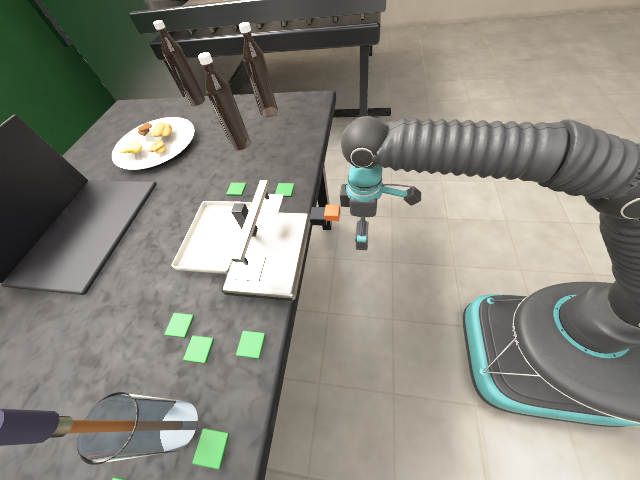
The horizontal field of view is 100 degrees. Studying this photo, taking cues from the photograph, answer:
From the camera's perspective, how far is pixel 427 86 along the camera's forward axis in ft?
7.493

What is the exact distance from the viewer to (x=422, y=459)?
0.954 meters

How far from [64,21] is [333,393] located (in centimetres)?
267.2

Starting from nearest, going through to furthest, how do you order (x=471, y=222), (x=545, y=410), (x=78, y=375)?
(x=78, y=375)
(x=545, y=410)
(x=471, y=222)

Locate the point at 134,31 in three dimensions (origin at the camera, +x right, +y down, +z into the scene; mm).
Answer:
(-1164, -1308, 1696)

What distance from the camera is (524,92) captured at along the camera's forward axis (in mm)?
2080

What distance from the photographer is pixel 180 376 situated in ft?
1.628

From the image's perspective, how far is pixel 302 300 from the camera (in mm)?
1339

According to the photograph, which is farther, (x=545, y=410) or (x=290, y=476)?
(x=290, y=476)

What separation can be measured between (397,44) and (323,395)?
323.8 centimetres

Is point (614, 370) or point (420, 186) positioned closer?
point (614, 370)

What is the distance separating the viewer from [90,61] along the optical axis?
1894mm

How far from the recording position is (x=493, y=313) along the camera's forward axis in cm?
102.9

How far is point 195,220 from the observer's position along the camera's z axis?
689 mm

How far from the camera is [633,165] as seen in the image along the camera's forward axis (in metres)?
0.341

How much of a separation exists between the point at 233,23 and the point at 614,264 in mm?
1818

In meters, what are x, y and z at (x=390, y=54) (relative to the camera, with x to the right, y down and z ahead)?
(0.700, -1.841, 2.683)

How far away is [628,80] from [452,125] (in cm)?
286.2

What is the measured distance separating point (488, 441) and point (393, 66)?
2.832 m

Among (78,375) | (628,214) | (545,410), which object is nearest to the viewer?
(628,214)

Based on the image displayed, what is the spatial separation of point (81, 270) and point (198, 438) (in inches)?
19.36

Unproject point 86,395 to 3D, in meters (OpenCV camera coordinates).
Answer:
(-0.429, 0.286, 0.497)

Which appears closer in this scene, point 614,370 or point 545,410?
point 614,370
